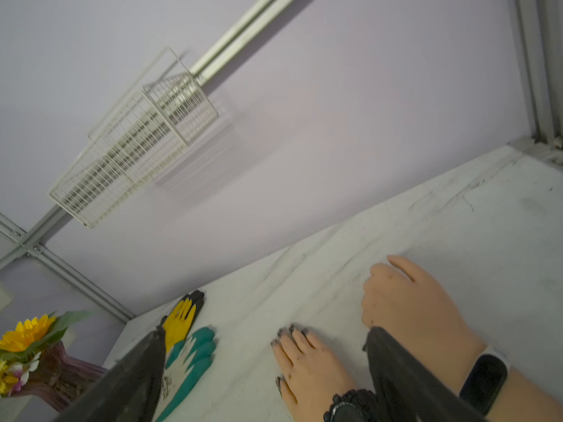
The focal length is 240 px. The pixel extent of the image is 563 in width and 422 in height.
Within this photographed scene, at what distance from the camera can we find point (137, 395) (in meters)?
0.07

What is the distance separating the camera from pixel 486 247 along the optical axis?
33.4cm

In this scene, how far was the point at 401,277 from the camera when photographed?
28.9cm

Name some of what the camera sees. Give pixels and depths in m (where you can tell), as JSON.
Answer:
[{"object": "watch", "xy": [349, 407], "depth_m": 0.236}, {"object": "thin band", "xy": [485, 380]}]

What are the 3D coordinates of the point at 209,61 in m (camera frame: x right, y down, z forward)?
(-0.121, -0.234, 0.383)

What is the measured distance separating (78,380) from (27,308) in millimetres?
407

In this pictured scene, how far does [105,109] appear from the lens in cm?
45.4

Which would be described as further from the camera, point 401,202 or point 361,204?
point 361,204

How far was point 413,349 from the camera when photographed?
0.25 m

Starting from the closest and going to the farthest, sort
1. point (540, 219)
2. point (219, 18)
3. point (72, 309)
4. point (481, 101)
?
point (540, 219) → point (219, 18) → point (481, 101) → point (72, 309)

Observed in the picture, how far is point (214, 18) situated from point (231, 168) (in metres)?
0.25

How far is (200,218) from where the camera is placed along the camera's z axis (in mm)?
591

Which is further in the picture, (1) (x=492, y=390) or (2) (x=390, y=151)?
(2) (x=390, y=151)

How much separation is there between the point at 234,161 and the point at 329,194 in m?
0.22

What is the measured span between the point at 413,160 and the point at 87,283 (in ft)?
3.30

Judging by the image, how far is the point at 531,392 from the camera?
0.631ft

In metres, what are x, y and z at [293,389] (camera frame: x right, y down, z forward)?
(0.014, 0.213, 0.310)

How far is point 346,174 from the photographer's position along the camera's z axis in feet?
1.66
